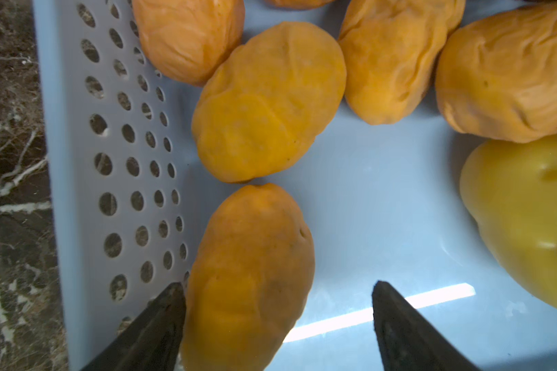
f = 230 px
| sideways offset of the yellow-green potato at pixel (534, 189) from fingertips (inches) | right by 5 |
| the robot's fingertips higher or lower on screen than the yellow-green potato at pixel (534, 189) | lower |
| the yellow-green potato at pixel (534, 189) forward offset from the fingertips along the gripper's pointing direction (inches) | 1 |
